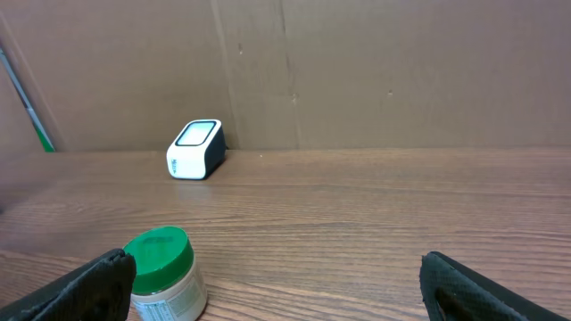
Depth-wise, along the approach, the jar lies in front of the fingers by 11.3 cm.
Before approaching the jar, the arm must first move 10.3 cm to the left and 14.9 cm down.
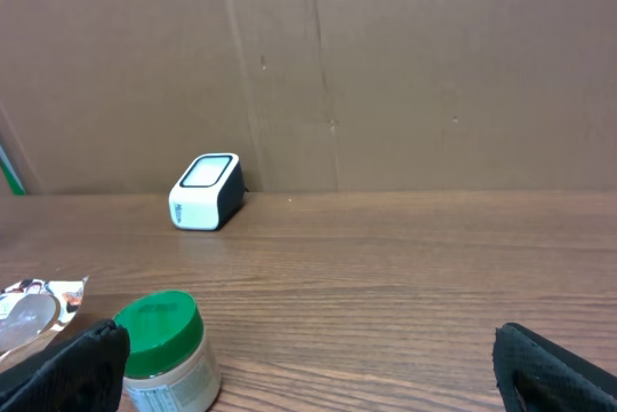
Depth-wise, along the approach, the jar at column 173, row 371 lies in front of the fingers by 11.4 cm.
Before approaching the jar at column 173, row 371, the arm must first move 10.2 cm to the left and 14.3 cm down.
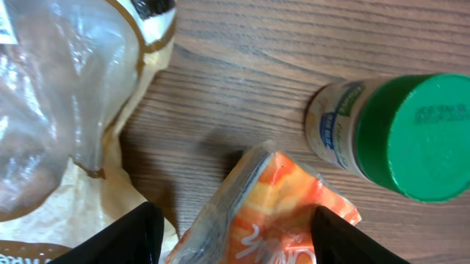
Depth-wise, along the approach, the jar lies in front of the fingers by 3.2 cm.
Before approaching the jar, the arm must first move 7.3 cm to the right and 2.6 cm up.
